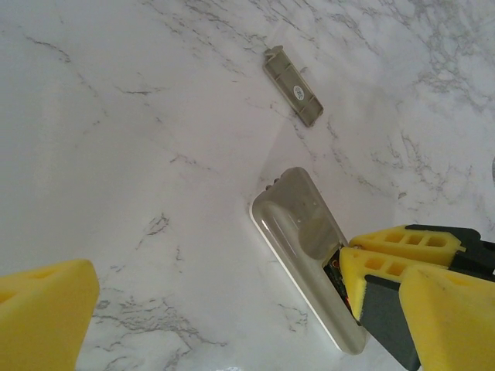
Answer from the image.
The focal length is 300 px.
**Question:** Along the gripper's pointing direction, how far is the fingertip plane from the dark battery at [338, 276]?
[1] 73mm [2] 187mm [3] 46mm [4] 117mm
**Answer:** 1

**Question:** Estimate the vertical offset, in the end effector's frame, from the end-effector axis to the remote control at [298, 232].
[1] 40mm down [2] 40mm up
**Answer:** 1

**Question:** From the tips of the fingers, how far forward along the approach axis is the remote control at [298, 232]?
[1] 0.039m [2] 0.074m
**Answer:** 2

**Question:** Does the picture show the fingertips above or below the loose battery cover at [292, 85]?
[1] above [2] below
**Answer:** 2

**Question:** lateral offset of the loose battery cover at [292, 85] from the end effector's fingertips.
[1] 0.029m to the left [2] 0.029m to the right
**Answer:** 2

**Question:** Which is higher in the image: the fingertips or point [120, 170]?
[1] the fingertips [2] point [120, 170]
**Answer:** 2

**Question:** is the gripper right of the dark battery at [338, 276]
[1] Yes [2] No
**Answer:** 2

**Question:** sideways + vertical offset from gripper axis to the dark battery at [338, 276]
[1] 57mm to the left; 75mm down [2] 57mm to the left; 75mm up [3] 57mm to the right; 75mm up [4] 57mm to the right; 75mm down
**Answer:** 4

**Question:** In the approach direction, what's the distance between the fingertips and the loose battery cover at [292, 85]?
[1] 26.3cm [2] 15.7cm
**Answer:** 2

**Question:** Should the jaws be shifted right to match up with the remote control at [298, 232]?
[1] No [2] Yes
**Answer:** 2

